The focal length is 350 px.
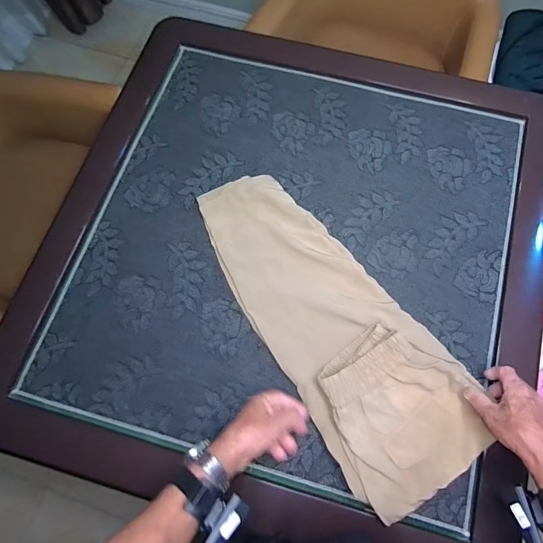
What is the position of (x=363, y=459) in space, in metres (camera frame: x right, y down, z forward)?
(0.144, 0.285, 0.524)

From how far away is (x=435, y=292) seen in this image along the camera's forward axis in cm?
60.6

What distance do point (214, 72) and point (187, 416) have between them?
2.396 feet

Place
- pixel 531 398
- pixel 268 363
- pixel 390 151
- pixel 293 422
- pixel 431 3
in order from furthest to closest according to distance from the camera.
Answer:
1. pixel 431 3
2. pixel 390 151
3. pixel 268 363
4. pixel 293 422
5. pixel 531 398

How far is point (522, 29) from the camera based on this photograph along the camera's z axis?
85.2 cm

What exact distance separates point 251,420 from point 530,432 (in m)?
0.37

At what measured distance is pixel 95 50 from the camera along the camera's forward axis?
2005 millimetres

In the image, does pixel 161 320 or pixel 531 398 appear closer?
pixel 531 398

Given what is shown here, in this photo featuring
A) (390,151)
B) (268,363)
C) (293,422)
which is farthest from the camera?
(390,151)

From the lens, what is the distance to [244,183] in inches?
27.86

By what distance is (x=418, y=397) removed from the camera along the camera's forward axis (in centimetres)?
54.9

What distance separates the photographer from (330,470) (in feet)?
1.84

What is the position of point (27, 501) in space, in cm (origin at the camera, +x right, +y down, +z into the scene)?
(-75.5, 72.9, 127.3)

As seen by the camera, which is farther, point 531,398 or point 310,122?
point 310,122

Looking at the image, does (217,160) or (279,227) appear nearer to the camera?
(279,227)

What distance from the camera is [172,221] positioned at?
0.73 meters

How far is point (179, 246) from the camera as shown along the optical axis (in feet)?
2.34

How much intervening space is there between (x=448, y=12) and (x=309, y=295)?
3.334 feet

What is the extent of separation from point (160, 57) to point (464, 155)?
730mm

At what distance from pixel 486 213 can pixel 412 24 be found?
0.79m

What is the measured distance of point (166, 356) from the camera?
2.165 feet

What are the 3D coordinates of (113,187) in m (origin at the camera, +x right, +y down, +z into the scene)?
(-0.315, -0.174, 0.776)

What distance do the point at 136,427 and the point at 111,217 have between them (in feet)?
1.32
